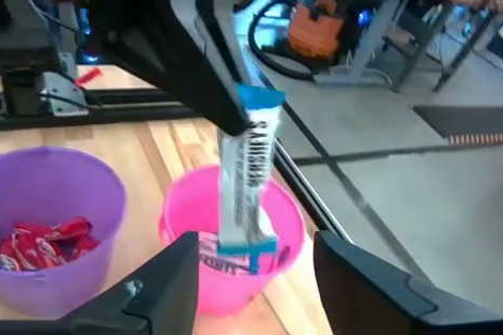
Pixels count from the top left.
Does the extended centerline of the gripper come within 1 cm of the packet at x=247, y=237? No
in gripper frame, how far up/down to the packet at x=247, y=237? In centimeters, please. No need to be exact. down: 3
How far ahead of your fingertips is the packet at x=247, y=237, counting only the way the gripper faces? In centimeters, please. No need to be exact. 6
